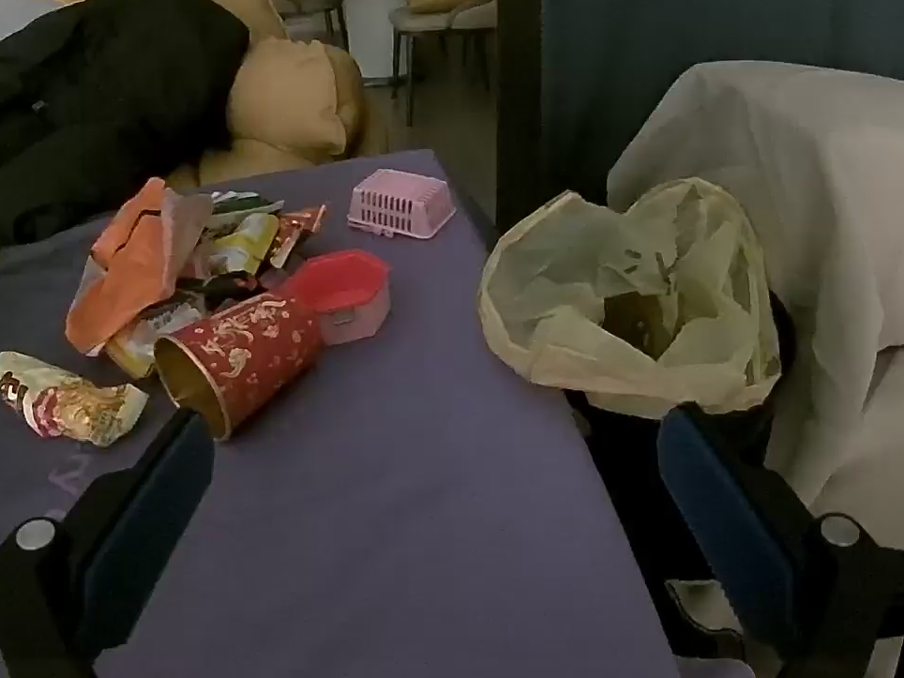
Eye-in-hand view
1. To nest the red patterned tube seen at (243, 355) onto the crumpled wrapper seen at (65, 402), which horizontal direction must the red patterned tube seen at (243, 355) move as the camera sees it: right or left?
left
2. Suppose the robot is aiming for the crumpled wrapper seen at (65, 402) but is positioned above the red patterned tube seen at (243, 355) by mistake. To fix this, should it move right or left?
left
